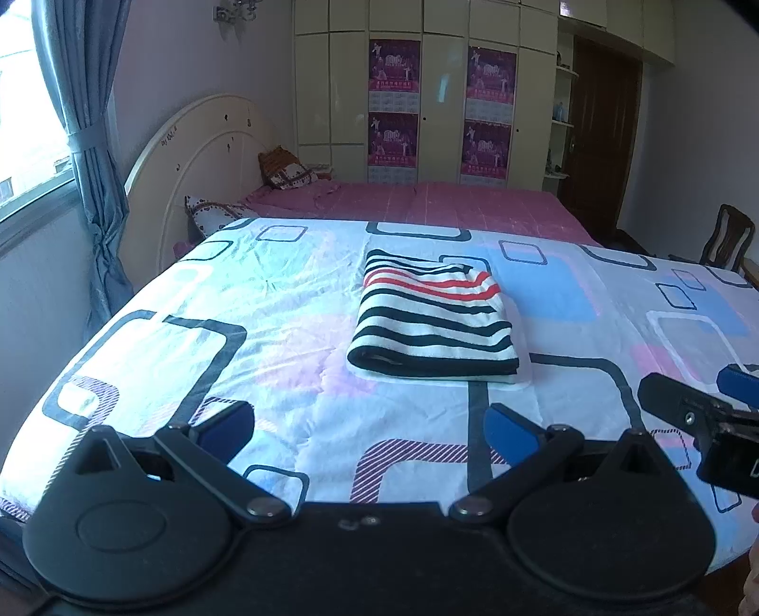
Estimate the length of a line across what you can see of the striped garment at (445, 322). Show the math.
Real size: about 20.1 cm
Endpoints: (359, 308), (510, 334)
Size in the image = sqrt((510 - 359)^2 + (334 - 308)^2) = 153 px
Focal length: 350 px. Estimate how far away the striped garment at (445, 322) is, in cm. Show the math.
Depth = focal length * real size / size in the image = 350 * 20.1 / 153 = 46.0 cm
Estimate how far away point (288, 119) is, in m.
2.301
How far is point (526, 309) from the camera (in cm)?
56.7
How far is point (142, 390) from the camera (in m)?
0.379
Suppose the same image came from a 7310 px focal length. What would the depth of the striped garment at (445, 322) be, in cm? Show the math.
Depth = focal length * real size / size in the image = 7310 * 20.1 / 153 = 960.3 cm
